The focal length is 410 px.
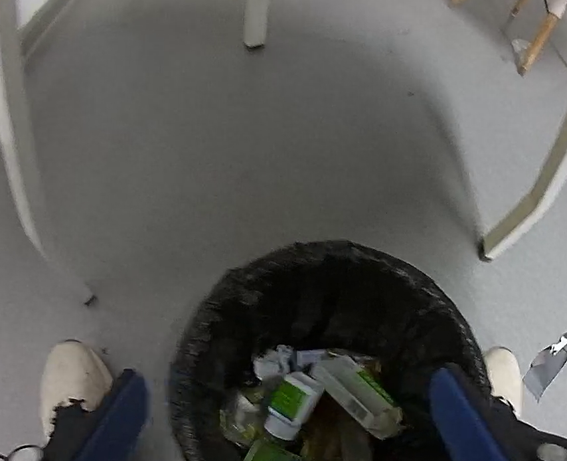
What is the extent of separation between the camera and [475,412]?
81 millimetres

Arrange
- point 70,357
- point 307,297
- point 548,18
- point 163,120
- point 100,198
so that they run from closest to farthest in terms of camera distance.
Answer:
point 307,297 < point 70,357 < point 100,198 < point 163,120 < point 548,18

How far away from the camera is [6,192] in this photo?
2.058ft

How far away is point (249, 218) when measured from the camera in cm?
64.5

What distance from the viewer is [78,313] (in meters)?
0.537

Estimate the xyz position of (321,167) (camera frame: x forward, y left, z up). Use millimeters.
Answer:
(714, -67, 112)

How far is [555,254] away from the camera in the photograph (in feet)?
2.249

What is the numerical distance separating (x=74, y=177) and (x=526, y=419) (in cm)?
86.5

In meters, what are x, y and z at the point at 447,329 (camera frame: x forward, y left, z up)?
(0.330, -0.144, -0.085)

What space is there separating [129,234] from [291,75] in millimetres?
478

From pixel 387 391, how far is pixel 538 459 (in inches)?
15.74

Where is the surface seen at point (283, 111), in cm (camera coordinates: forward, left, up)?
(77.4, 0.1, 23.3)

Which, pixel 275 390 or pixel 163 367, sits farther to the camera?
pixel 163 367

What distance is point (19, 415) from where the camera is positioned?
1.473 ft

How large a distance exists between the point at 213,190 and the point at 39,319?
0.347m

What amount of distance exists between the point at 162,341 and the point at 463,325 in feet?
1.294

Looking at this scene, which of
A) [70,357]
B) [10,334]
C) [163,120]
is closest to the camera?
[70,357]

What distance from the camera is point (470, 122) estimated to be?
2.743 feet

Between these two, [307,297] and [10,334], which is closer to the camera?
[307,297]

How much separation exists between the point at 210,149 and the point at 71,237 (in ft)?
0.926

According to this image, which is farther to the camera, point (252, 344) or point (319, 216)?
point (319, 216)

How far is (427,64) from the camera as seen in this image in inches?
36.53

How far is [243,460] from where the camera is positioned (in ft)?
1.291
